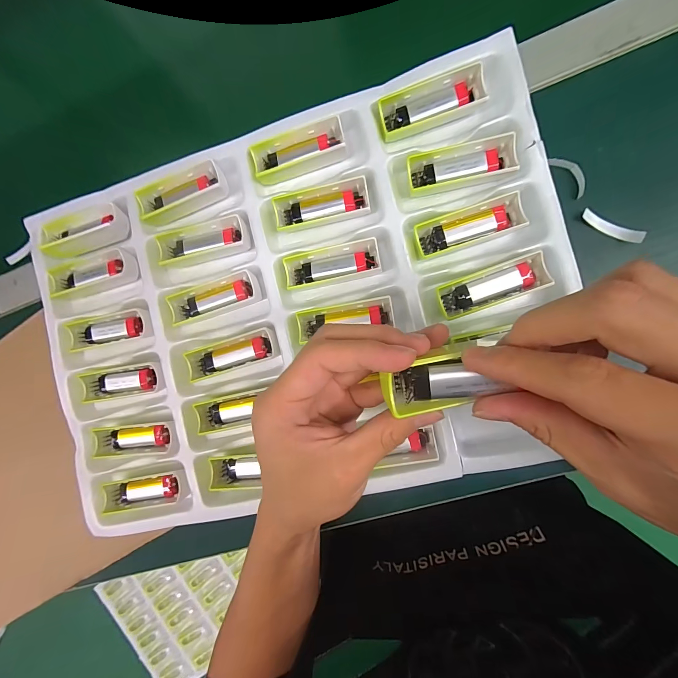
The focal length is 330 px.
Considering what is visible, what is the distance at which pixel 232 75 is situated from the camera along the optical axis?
867 mm

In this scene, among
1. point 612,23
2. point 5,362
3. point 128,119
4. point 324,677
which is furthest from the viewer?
point 128,119

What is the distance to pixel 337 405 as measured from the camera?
196 mm

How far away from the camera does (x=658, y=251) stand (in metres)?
0.254

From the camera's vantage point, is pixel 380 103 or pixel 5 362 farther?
pixel 5 362

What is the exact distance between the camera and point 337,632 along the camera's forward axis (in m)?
0.237

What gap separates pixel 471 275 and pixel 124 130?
2.882 ft

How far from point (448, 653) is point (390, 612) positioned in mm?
52

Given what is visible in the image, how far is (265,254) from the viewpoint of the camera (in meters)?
0.281

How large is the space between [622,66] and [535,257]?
0.830 feet

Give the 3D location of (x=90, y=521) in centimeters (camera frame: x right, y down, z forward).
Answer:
(-23.4, 17.2, 31.0)

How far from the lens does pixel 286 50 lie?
34.80 inches

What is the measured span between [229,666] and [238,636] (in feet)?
0.095

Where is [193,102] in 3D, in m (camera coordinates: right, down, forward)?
(-0.376, -0.609, 0.847)

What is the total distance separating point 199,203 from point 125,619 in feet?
3.359

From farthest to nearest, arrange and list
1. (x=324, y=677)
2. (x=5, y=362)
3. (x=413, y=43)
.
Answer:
(x=413, y=43), (x=5, y=362), (x=324, y=677)

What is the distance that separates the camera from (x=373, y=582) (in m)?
0.277

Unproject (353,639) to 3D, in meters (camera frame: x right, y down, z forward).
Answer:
(0.010, 0.210, 0.230)

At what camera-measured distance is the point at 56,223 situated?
0.317 meters

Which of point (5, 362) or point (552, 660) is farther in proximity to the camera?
point (5, 362)

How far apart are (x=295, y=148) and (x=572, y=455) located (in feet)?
0.940

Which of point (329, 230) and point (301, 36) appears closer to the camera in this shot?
point (329, 230)

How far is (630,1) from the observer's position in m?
0.241
